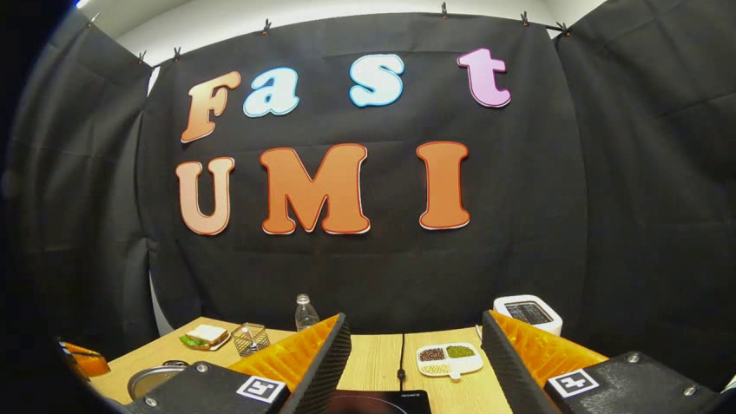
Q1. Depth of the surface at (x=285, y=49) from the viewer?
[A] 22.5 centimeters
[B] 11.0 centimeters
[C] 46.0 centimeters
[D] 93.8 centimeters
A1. [D] 93.8 centimeters

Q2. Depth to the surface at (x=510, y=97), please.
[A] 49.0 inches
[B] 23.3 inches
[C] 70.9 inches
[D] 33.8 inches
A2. [D] 33.8 inches

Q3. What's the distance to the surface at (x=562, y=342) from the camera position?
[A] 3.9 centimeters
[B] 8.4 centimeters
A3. [B] 8.4 centimeters

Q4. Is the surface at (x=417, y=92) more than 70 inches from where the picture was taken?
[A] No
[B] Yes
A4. [A] No

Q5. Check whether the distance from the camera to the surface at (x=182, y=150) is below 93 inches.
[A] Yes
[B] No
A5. [A] Yes

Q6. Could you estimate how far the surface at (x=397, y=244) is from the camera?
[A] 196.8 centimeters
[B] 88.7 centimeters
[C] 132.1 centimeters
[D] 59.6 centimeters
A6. [B] 88.7 centimeters

